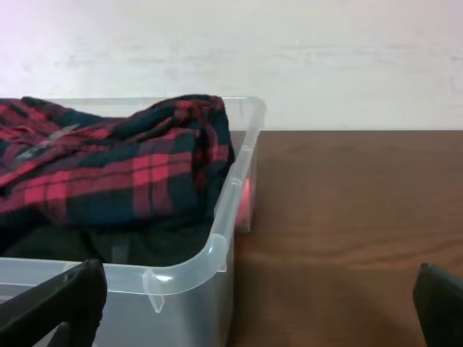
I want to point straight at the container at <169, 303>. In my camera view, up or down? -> Pointing the TCP at the container at <169, 303> means moving it in the image down.
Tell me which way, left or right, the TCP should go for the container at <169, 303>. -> With the gripper as reference, the container at <169, 303> sits to the left.
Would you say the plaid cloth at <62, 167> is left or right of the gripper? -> Relative to the end effector, the plaid cloth at <62, 167> falls on the left.
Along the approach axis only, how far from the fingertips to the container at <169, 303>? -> Only counting the approach direction, the container at <169, 303> is forward of the fingertip plane by 4.1 centimetres.
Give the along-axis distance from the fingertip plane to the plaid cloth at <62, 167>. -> Along the gripper's pointing direction, the plaid cloth at <62, 167> lies ahead of the fingertips by 16.1 centimetres.
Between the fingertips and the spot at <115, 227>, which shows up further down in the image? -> The fingertips are further down in the image.
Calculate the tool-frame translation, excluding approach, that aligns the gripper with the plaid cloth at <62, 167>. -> To line the gripper up with the plaid cloth at <62, 167> in its own frame, it should move 16.3 centimetres to the left and 3.1 centimetres down.
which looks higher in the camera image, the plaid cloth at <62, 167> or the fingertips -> The plaid cloth at <62, 167> is higher in the camera image.
